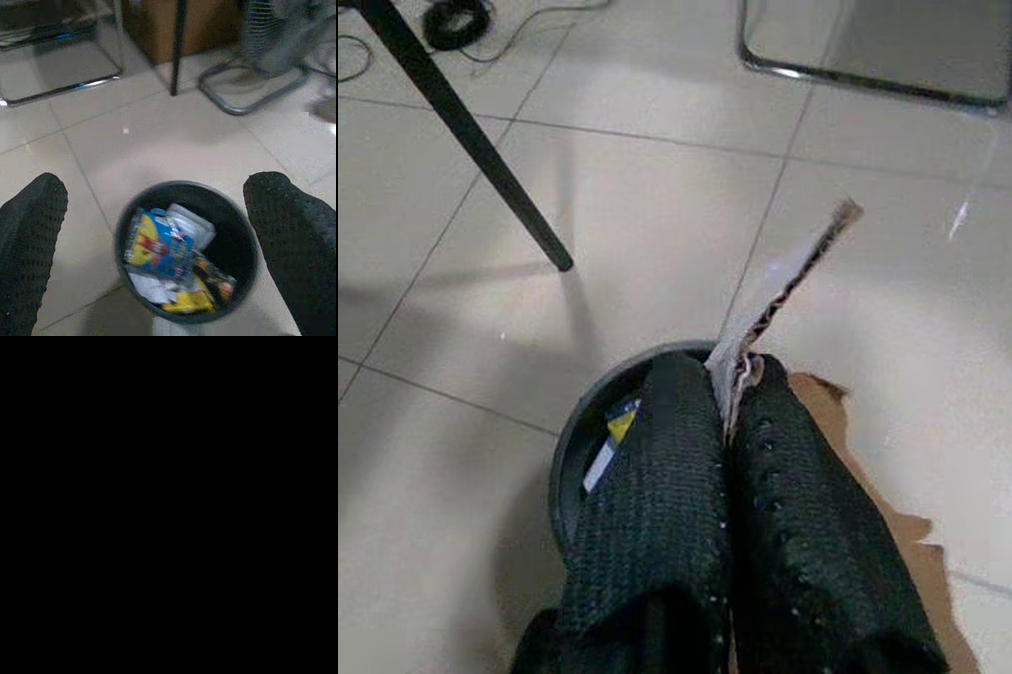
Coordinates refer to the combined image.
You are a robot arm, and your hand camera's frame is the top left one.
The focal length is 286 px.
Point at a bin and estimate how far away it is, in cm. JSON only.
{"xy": [127, 227], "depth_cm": 53.2}
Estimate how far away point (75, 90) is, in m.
1.047
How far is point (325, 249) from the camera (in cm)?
6.1
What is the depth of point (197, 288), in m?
0.577
